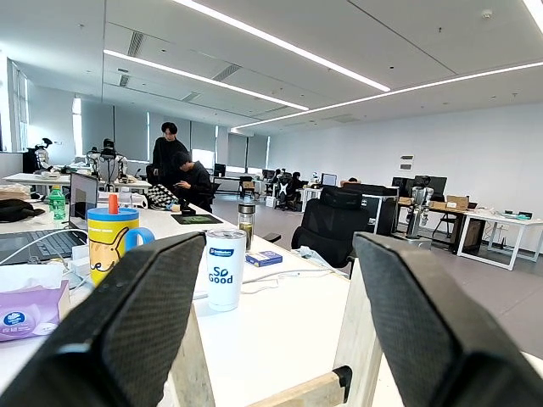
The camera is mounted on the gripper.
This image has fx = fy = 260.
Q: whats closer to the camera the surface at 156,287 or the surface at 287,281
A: the surface at 156,287
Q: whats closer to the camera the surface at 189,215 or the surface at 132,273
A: the surface at 132,273
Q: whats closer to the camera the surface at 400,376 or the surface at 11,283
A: the surface at 400,376
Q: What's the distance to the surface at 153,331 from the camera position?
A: 6.3 centimeters
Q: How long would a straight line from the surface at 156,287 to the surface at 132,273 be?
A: 0.7 centimeters
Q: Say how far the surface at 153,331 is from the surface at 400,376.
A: 6.4 centimeters
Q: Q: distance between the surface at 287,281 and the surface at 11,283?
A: 57.4 centimeters
